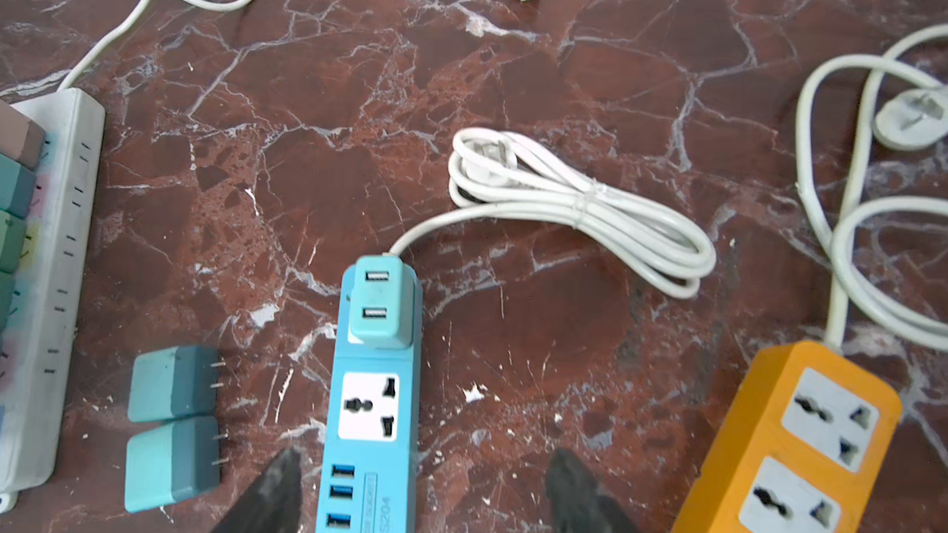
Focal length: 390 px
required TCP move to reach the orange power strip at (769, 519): Right 0.166 metres, down 0.106 metres and forward 0.051 metres
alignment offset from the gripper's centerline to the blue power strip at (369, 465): Left 0.029 metres and down 0.112 metres
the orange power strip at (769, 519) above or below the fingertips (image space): Below
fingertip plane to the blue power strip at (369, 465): 0.080 metres
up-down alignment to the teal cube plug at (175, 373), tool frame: Down 0.096 metres
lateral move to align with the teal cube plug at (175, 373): Left 0.159 metres
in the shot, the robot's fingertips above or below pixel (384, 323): Below
